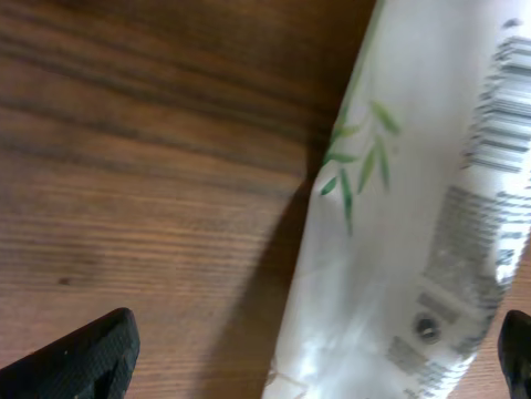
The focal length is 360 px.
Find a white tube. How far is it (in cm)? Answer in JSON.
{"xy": [470, 71], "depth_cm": 7.3}
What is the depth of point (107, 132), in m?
0.097
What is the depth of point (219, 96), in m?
0.105
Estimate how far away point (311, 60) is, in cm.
11.2
